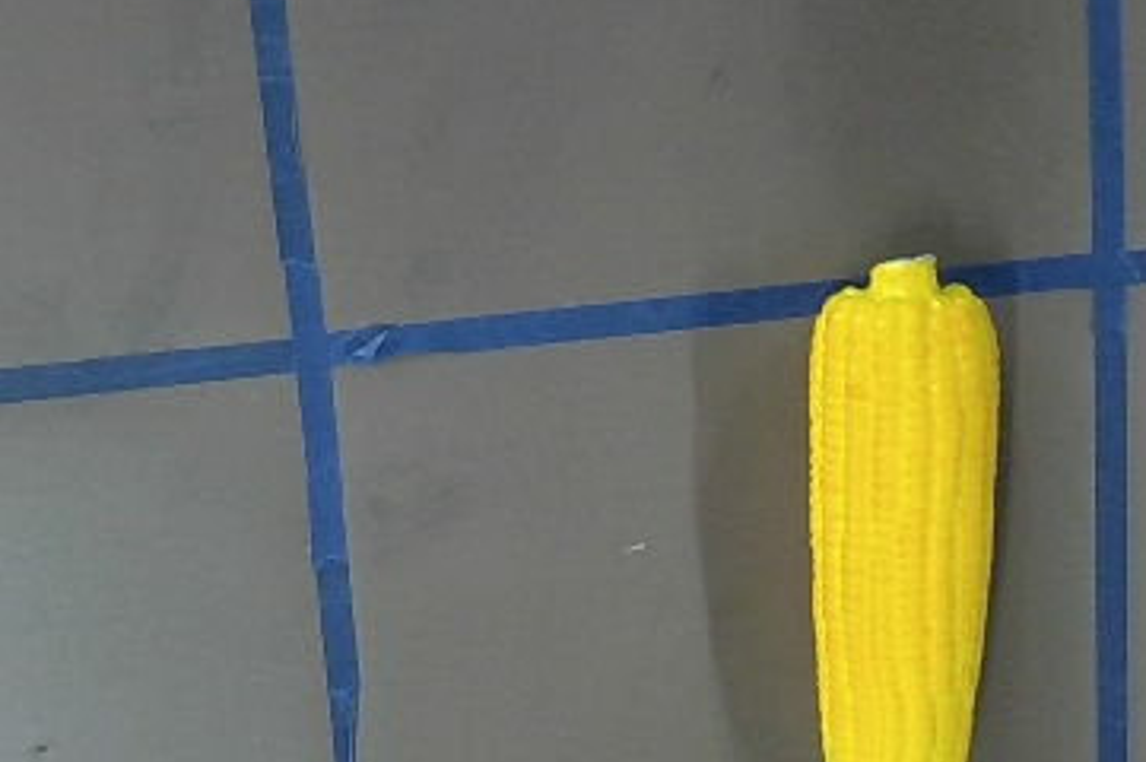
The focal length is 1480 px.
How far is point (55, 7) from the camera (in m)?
0.405
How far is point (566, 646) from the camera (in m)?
0.448
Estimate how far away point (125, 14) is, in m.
0.406
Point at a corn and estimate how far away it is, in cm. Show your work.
Position in the image: (899, 347)
Opposite edges: (814, 581), (985, 581)
Size in the image = 985 - 814 = 171 px
Real size ≈ 4.6 cm
Distance = focal length × real size / size in the image = 1480 × 4.6 / 171 = 39.8 cm
